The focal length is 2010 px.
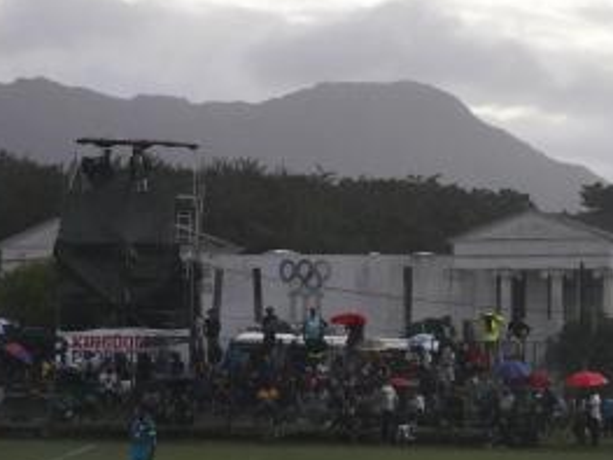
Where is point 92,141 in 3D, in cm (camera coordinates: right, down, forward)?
(-722, -298, 6759)

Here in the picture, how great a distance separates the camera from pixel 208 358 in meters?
69.3

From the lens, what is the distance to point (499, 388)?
200 feet

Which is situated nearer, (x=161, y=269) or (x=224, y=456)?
(x=224, y=456)

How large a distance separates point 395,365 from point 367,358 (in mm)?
1364

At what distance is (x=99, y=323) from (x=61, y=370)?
194 inches

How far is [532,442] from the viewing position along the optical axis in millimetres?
58729

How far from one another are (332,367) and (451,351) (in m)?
4.38

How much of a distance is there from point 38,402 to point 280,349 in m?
9.69

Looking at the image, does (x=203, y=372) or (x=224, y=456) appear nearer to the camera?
(x=224, y=456)

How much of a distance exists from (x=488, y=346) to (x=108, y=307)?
47.0 feet

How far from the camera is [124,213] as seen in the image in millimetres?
68114

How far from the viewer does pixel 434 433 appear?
6036cm

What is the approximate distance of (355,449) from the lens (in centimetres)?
5695

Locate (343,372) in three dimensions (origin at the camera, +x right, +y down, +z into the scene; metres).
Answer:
(1.19, 4.56, 64.76)

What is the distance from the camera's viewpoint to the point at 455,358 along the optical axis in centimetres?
6855

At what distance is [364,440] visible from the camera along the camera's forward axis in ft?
197

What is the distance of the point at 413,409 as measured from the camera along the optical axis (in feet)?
196

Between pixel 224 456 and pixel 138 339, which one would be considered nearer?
pixel 224 456

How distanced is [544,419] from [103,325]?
52.7 feet

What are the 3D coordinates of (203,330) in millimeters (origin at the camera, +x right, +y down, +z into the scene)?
(-3720, 3636, 73047)
